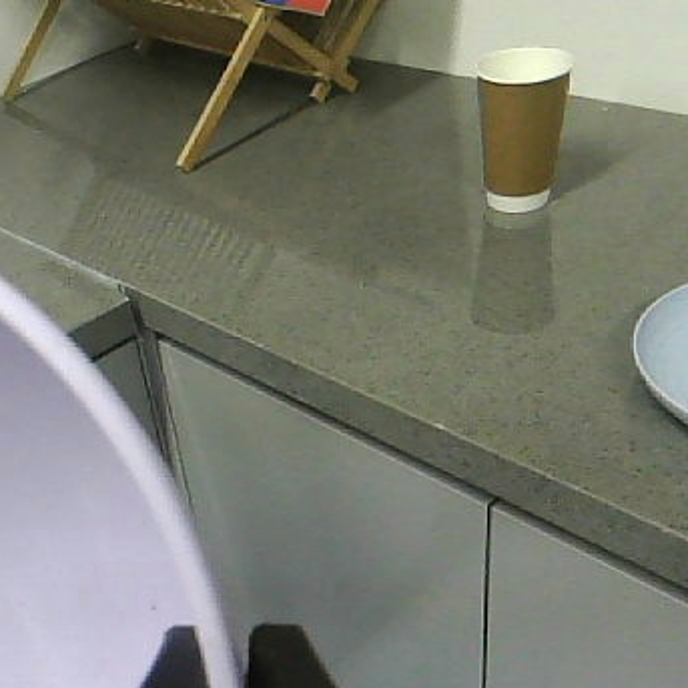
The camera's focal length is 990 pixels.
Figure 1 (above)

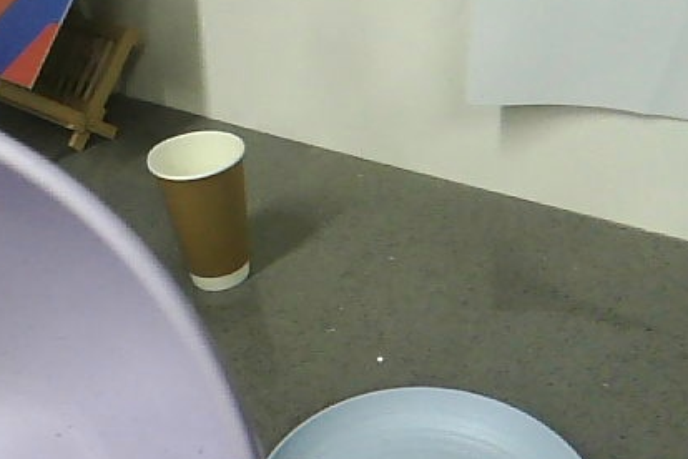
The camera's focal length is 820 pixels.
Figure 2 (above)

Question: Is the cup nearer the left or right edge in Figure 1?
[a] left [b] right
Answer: b

